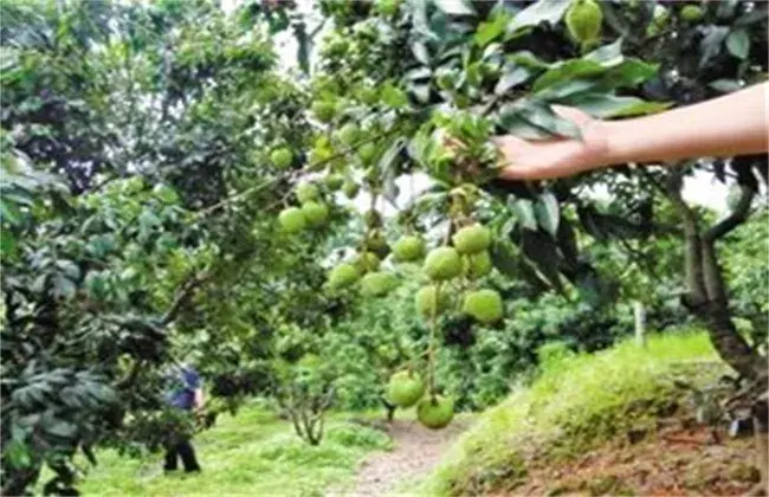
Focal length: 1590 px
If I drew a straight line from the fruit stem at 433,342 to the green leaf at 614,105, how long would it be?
That's roughly 1.2 feet.
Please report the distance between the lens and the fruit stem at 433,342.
Depth: 6.4 feet.
